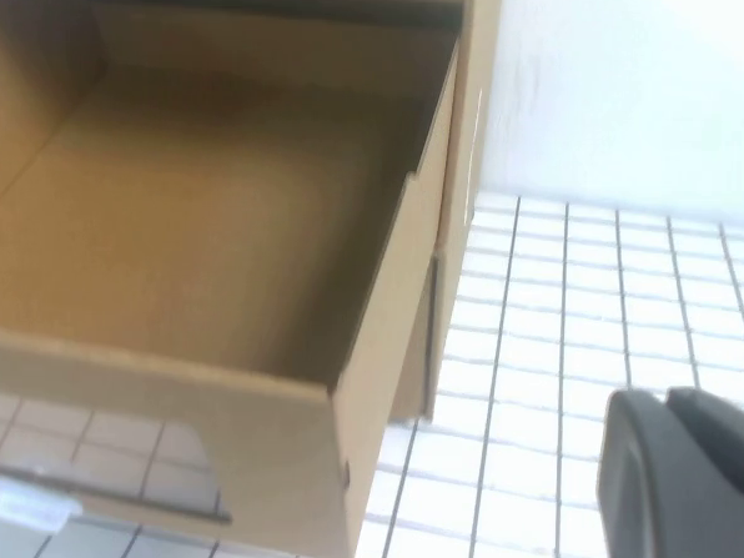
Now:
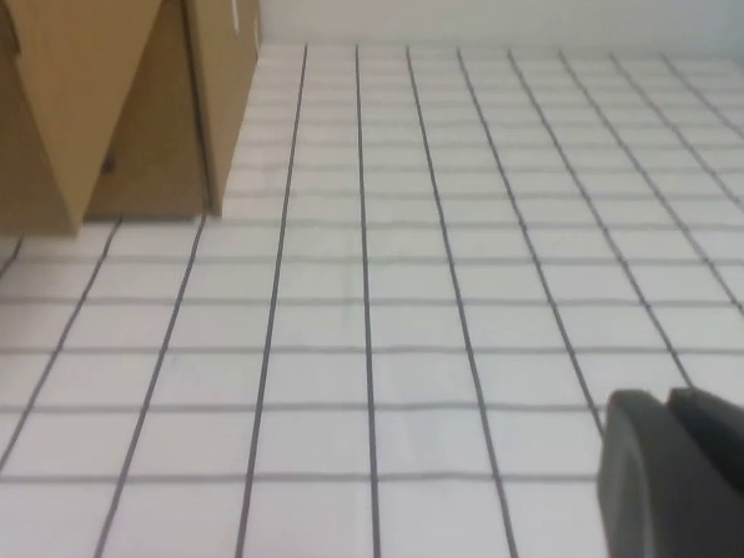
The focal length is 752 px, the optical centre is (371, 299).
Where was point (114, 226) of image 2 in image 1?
hidden
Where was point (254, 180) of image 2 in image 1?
[462, 376]
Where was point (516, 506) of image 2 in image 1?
out of view
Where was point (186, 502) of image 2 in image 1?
out of view
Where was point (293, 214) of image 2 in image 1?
[496, 426]
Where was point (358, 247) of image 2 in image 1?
[554, 481]
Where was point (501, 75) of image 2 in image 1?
[711, 260]
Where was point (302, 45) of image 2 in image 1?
[515, 198]
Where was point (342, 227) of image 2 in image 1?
[540, 452]
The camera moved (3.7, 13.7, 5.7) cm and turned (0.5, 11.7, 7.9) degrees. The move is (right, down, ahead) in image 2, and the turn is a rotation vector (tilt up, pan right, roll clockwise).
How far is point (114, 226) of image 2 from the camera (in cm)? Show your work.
Match in image 1: hidden, so can't triangulate
Depth by eye ≈ 44.1 cm
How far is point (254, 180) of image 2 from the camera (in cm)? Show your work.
Match in image 1: (462, 376)
Lens distortion: small
Corrected for the turn = (462, 376) rotated by (-0.5, -11.7, -7.9) degrees = (318, 380)
Shift in y = 380 − 180 = 200 px
Pixels from centre = 380 − 299 = 81 px
Depth = (focal length × move down − pixels from centre × move ahead) / shift = (752 × 13.7 − 81 × 5.7) / 200 = (10302.4 − 461.7) / 200 = 9840.7 / 200 = 49.2 cm
